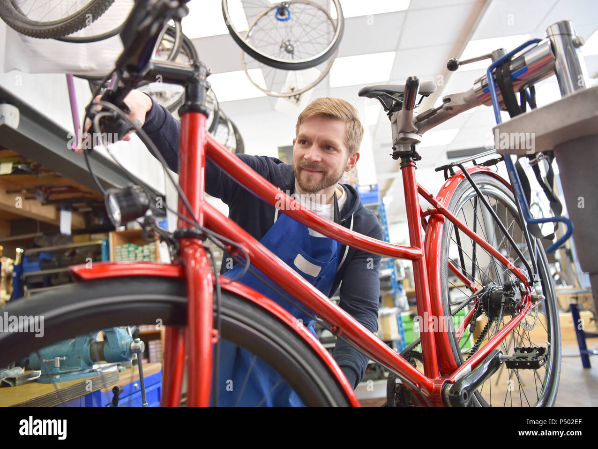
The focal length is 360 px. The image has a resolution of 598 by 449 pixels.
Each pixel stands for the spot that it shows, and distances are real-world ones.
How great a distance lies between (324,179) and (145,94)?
1.62 feet

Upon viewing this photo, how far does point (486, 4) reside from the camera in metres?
3.20

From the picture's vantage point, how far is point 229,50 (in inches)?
140

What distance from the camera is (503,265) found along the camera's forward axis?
4.00ft

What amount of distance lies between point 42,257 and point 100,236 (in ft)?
1.72

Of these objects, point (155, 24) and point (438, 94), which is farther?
point (438, 94)

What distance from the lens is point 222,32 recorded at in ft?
10.8

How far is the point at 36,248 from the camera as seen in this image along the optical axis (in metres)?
3.53

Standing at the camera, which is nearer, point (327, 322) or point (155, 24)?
point (155, 24)

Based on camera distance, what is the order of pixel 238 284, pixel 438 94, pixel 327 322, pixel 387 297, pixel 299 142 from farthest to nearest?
pixel 438 94, pixel 387 297, pixel 299 142, pixel 327 322, pixel 238 284

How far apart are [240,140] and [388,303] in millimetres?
2280

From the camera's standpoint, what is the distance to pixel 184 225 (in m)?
0.52

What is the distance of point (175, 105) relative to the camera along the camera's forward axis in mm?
2515

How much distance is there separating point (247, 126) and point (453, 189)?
4022mm

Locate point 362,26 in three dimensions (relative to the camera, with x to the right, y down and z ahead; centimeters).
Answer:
(60, -185, 339)

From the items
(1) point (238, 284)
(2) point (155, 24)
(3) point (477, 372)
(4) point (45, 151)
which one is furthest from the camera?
(4) point (45, 151)

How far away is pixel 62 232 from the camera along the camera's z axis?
2.87m

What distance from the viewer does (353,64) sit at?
397cm

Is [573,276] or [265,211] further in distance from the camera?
[573,276]

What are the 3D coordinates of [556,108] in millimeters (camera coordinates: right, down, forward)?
(398, -180, 558)

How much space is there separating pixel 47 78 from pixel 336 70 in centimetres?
287

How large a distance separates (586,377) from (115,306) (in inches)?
134

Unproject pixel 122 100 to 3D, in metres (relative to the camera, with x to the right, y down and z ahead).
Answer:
(-0.27, -0.19, 0.55)
